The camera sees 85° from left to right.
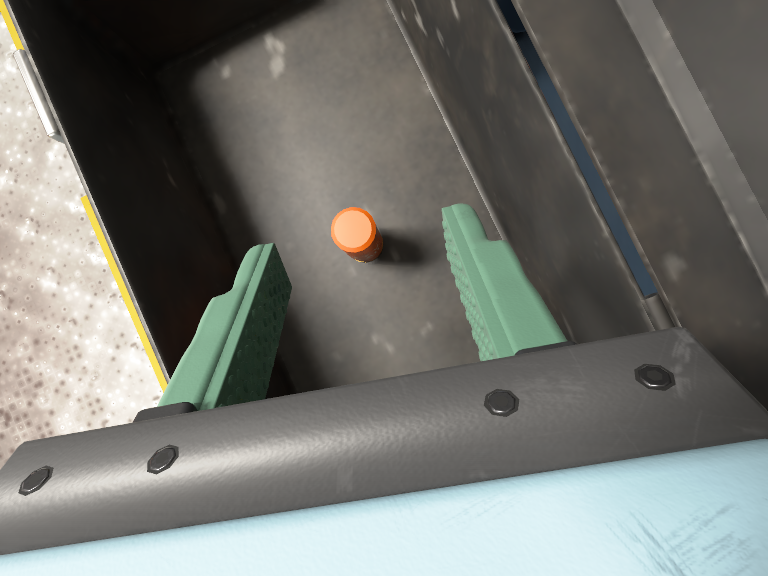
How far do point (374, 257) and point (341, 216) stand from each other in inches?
2.39

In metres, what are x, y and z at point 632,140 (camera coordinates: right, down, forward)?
(0.106, -0.063, 0.180)

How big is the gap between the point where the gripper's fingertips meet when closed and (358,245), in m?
0.090

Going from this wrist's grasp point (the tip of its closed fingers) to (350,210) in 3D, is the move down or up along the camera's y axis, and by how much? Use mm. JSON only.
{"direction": "up", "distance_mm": 30}

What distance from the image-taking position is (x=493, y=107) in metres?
0.230

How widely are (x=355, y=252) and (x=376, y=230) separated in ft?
0.060

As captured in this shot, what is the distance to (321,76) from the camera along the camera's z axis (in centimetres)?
31.4

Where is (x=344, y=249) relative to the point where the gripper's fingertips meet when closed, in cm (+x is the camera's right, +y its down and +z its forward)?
(-1.5, -0.8, 9.2)

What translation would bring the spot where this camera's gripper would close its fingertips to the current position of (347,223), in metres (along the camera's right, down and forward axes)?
(-0.013, -0.023, 0.090)

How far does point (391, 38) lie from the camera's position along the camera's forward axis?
1.021 ft

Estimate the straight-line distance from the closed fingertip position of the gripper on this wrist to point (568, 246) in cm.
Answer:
12.3

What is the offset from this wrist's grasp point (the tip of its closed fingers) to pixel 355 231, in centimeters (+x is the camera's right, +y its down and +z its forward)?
(-0.9, -1.8, 9.0)

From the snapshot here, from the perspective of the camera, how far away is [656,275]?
17.2 centimetres

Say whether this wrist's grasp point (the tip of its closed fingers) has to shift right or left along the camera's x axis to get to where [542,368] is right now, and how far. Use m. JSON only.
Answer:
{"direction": "right", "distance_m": 0.031}

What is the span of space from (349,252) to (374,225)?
2.1cm

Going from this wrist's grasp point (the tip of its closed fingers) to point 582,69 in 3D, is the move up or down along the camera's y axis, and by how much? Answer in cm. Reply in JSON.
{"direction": "up", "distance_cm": 7.9}

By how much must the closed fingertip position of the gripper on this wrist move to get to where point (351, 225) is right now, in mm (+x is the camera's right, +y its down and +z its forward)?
(-11, -22, 90)

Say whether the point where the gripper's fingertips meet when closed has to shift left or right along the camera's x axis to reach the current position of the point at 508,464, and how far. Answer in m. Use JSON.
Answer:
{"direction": "right", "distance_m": 0.023}

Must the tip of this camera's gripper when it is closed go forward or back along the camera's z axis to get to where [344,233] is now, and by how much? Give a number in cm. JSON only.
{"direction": "forward", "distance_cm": 9.0}

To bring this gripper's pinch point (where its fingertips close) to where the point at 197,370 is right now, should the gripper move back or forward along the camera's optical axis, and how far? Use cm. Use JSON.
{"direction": "back", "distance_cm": 5.4}
